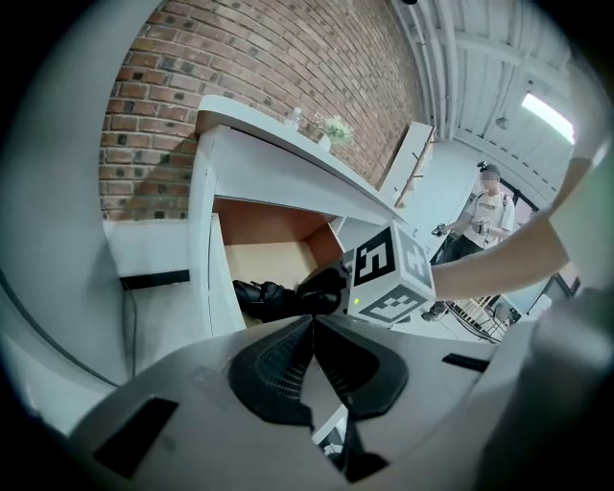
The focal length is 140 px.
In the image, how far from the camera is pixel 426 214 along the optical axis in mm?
2130

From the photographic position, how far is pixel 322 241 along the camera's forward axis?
15.79 inches

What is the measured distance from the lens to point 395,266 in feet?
0.322

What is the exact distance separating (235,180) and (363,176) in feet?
4.654

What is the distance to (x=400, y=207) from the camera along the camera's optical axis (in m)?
1.952

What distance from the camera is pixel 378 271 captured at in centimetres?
11.3

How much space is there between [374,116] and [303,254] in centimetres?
129.6

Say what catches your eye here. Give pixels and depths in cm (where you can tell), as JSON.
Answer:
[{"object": "umbrella", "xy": [257, 297], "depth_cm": 21.9}, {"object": "white desk", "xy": [277, 172], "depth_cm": 18.0}, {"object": "drawer", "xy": [273, 259], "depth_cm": 33.1}, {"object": "person", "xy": [484, 216]}]

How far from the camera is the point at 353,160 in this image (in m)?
1.068

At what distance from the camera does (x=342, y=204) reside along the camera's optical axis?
0.325 m

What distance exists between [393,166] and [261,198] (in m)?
1.801

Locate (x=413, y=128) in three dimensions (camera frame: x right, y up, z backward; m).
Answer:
(1.176, 1.348, -1.198)

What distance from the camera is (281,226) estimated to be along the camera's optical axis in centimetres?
30.3

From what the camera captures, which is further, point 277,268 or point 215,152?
point 277,268

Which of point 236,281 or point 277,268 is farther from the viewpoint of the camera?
point 277,268

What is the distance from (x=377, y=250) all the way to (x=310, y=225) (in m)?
0.252

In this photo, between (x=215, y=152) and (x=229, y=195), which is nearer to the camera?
(x=215, y=152)

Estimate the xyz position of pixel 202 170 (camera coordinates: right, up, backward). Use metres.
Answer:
(-0.131, 0.091, -0.140)
